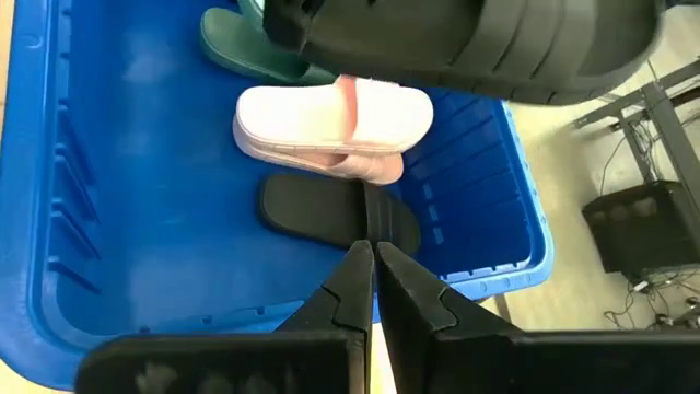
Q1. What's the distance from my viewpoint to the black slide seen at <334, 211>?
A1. 17.9 in

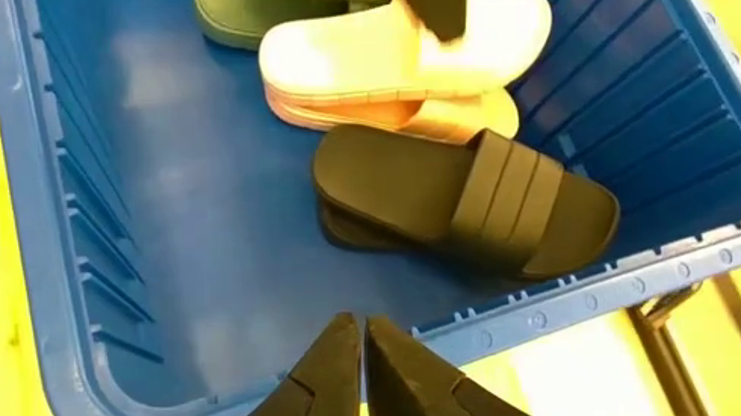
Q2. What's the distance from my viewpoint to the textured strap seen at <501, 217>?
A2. 13.8 in

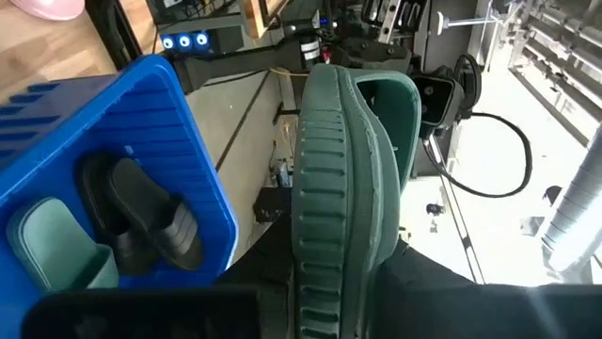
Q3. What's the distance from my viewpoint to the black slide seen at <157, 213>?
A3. 22.9 in

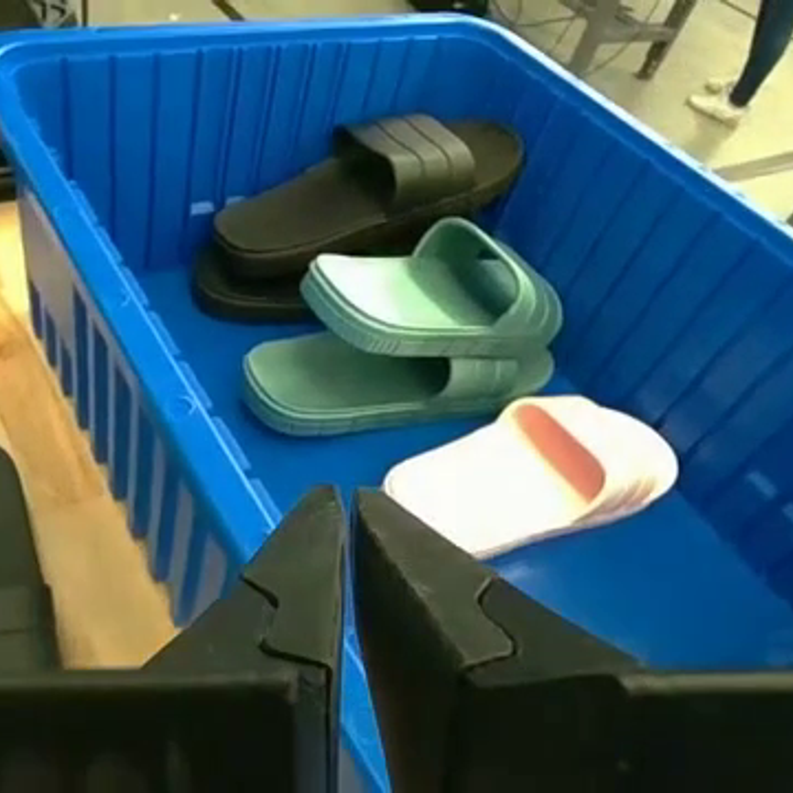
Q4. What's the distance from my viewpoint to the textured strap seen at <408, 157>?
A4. 21.6 in

